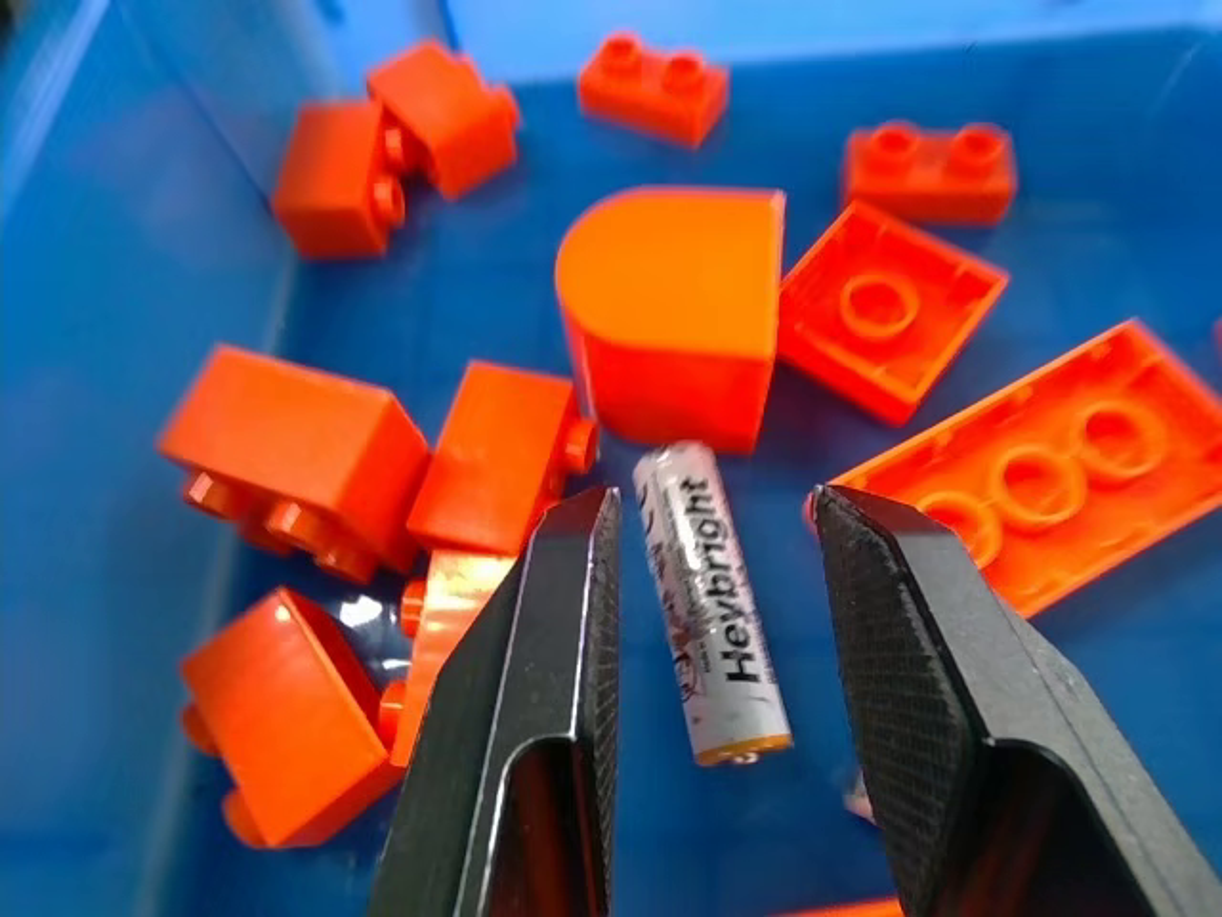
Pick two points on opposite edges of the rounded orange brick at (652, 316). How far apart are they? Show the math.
Real size ~ 3.6 cm
Edges: (561, 311), (778, 323)
Apparent size = sqrt((778 - 561)**2 + (323 - 311)**2) = 217 px
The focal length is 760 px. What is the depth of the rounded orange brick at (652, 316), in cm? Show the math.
Depth = focal length * real size / apparent size = 760 * 3.6 / 217 = 12.6 cm
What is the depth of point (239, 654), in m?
0.12
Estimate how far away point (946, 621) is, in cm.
6.6
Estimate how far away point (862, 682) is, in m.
0.08
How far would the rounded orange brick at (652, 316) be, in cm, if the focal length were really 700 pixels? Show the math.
Depth = focal length * real size / apparent size = 700 * 3.6 / 217 = 11.6 cm
